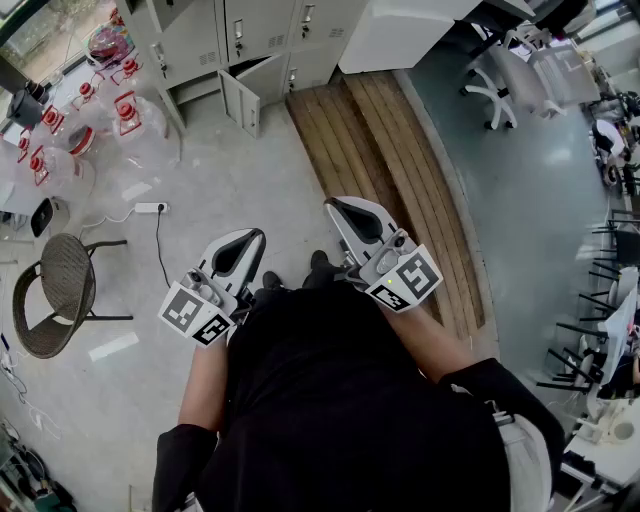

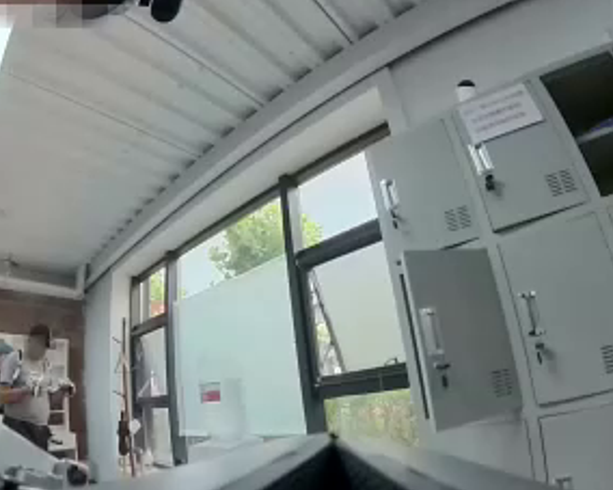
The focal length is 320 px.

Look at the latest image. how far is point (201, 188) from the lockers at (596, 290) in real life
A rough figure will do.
roughly 267 centimeters
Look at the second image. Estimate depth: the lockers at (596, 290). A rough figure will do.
59 centimeters from the camera.
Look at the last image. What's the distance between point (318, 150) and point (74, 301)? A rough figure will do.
Roughly 381 centimeters.
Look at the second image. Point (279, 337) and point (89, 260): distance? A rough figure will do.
Looks like 311 centimeters.
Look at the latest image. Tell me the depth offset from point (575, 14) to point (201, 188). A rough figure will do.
by 155 centimeters
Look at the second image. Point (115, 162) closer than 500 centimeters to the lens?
Yep
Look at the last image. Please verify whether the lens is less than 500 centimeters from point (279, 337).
Yep
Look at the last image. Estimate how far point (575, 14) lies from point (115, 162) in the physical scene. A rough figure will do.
Around 315 centimeters.
